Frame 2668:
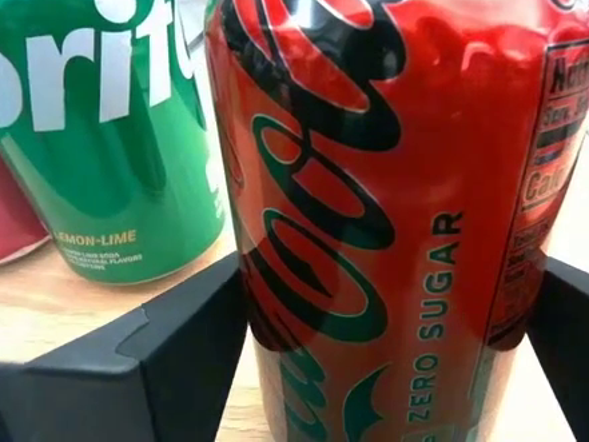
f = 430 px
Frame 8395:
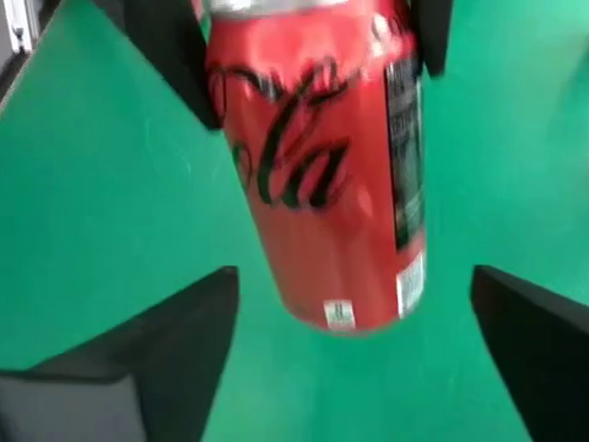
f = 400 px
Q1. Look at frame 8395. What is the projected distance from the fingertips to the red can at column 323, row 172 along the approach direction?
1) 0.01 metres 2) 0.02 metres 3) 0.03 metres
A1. 1)

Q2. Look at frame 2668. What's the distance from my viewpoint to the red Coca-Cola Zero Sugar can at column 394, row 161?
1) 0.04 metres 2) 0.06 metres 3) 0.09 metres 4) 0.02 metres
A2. 2)

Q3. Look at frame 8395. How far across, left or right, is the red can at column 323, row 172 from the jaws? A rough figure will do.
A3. 0.01 metres left.

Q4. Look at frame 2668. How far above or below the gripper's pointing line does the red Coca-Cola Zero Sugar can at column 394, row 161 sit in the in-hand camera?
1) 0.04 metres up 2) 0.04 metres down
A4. 1)

